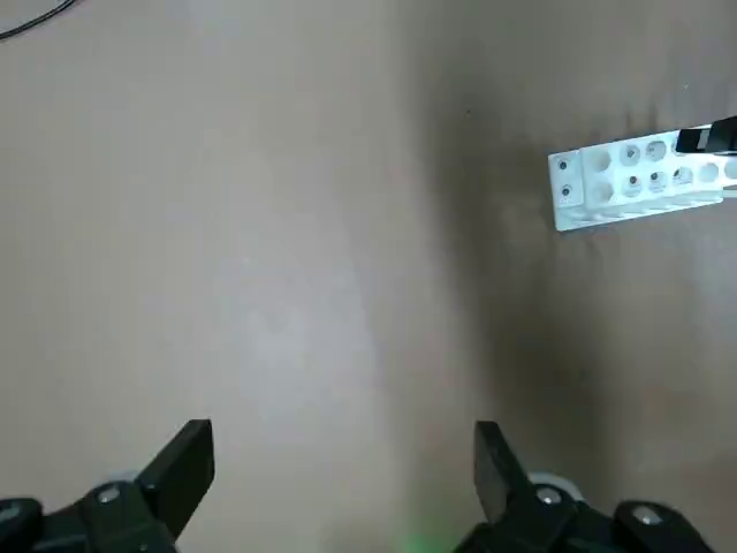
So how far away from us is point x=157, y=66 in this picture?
Somewhere near 55.0 cm.
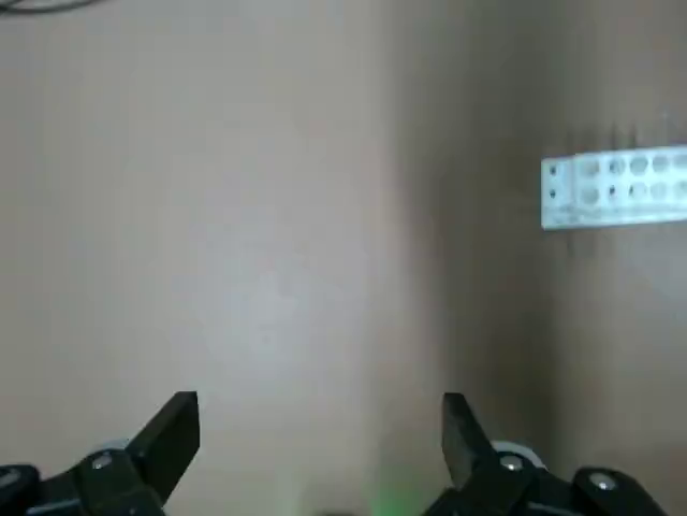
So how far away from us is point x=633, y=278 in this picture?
Somewhere near 64.5 cm.
